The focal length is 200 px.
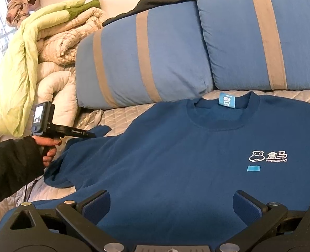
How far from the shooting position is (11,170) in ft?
1.155

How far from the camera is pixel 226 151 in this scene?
0.325m

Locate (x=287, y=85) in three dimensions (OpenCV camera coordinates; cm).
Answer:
(31.1, -10.6, 38.7)

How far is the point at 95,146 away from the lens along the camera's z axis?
0.500 meters

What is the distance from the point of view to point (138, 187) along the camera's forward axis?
1.064 ft

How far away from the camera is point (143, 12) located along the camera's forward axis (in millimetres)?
575

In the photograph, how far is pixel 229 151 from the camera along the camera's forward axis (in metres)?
0.320

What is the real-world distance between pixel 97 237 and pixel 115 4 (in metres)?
1.152

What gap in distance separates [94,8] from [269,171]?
111.0 centimetres

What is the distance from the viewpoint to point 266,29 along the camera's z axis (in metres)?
0.365

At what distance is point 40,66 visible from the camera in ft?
2.438

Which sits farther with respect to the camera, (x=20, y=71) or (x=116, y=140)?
(x=20, y=71)

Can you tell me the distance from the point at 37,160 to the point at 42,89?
1.301 feet

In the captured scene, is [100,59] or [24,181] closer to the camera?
[24,181]

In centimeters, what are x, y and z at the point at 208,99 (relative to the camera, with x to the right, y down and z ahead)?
(14.2, -7.5, 52.1)

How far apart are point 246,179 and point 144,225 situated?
160 mm

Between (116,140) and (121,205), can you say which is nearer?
(121,205)
